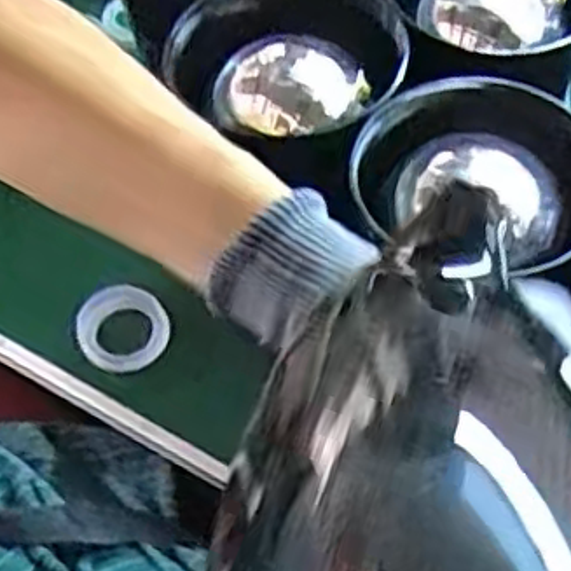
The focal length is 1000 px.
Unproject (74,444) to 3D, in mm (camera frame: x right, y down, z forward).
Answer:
(-134, 102, 658)

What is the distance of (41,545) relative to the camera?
480mm

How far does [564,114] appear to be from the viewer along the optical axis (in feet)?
1.646

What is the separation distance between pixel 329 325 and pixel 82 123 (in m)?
0.134

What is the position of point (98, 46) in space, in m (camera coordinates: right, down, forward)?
(-0.073, -0.095, 0.410)

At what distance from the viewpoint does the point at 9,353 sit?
2.199 feet

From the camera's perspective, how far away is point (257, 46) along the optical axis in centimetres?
55.5

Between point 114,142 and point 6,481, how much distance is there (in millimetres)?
227

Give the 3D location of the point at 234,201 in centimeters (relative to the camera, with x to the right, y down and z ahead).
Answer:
(-1.8, -3.0, 36.8)

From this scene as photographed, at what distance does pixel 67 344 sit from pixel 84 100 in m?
0.298

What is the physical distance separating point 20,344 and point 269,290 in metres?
0.355

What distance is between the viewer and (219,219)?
1.230 feet

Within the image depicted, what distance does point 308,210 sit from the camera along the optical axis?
0.359 m

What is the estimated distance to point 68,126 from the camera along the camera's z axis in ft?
1.322

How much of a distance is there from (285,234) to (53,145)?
11.4 centimetres

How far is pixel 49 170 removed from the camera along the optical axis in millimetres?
419

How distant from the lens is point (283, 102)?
573mm

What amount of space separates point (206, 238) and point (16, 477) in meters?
0.227
